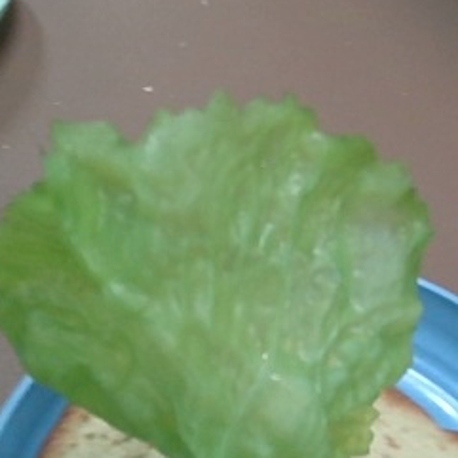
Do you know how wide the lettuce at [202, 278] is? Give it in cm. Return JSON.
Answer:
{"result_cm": 7.7}
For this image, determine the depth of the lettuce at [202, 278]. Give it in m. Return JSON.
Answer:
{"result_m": 0.133}
